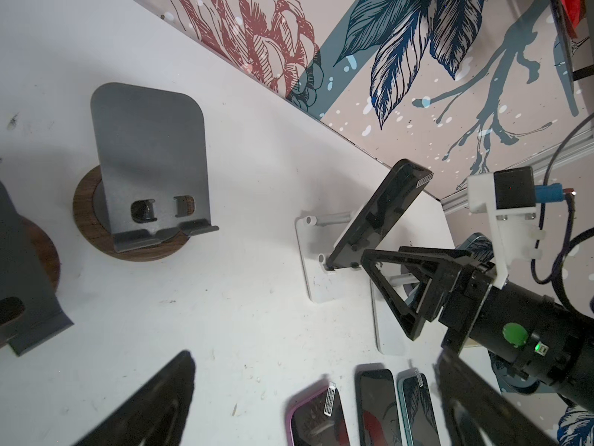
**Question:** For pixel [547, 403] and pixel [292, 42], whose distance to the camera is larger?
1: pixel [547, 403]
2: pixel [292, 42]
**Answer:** 1

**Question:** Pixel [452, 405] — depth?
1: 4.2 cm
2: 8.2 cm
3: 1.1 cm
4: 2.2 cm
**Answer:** 2

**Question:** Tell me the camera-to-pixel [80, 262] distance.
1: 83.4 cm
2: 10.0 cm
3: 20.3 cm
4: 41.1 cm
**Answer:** 3

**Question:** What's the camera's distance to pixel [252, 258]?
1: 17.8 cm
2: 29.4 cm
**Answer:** 2

